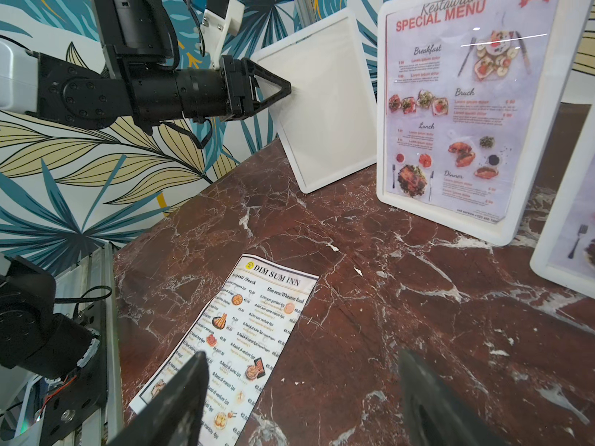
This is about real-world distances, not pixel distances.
Prompt: What's the spatial distance between the spot at pixel 235,142 and the spot at pixel 32,335? Roughly is fine.
Response: around 55 cm

Prompt: Can you estimate how far the spot at pixel 332,294 is from the spot at pixel 266,252? Roughly is fine.
Response: around 14 cm

Prompt: Identify whichever of the spot at pixel 266,252 and the spot at pixel 235,142 lies farther from the camera.
Response: the spot at pixel 235,142

Prompt: Which is the more distant of the spot at pixel 172,267 and the spot at pixel 332,294?
Response: the spot at pixel 172,267

